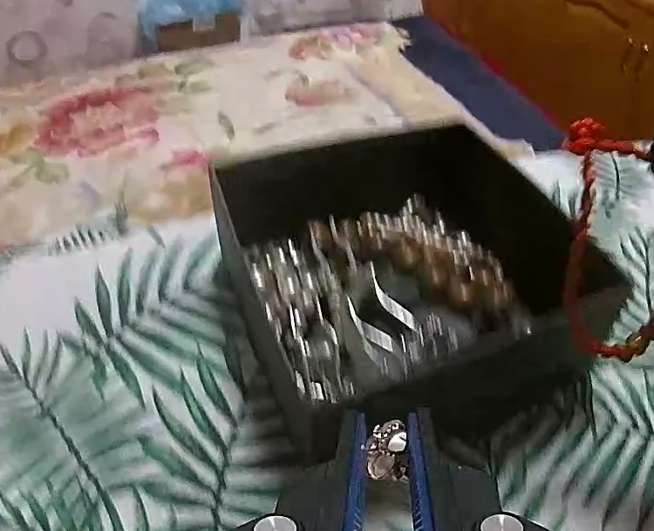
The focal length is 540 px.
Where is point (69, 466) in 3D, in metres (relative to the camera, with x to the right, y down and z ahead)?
(-0.102, 0.075, 0.181)

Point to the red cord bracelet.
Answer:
(589,257)

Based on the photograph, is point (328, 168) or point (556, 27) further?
point (556, 27)

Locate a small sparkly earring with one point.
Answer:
[386,451]

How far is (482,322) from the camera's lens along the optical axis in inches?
8.15

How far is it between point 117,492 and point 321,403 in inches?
3.76

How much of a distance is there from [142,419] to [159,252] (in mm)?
94

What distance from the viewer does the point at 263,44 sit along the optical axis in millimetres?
1252

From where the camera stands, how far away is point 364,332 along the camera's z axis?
210 mm

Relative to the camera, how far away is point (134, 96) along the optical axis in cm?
105.9

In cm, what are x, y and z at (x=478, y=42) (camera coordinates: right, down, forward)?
(55.2, -85.3, 185.4)

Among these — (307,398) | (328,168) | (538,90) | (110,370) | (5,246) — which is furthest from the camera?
(538,90)

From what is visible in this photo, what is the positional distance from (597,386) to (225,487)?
15.8 centimetres

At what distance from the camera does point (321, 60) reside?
1188mm

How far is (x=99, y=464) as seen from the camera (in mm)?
182

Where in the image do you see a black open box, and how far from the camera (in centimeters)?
(480,375), 16.2 centimeters

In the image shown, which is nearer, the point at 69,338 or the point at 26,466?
the point at 26,466

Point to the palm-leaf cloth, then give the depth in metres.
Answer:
(40, 449), 0.184 metres

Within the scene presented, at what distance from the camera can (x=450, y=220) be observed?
0.277 m

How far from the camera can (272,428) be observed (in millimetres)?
196

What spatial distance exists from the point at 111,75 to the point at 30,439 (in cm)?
115.6
